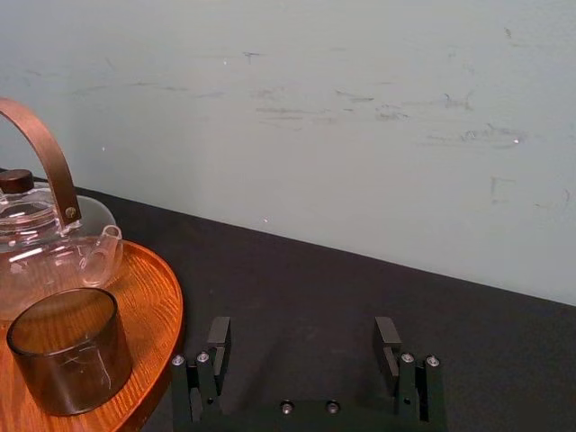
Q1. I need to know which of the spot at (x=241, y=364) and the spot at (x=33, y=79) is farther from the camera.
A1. spot at (x=33, y=79)

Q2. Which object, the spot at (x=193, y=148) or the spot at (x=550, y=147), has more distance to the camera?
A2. spot at (x=193, y=148)

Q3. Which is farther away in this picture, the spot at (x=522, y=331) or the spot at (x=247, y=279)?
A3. spot at (x=247, y=279)

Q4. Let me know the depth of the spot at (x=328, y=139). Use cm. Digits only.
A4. 39.2

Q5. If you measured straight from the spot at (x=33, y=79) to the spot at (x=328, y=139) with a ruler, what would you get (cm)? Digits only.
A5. 50.8

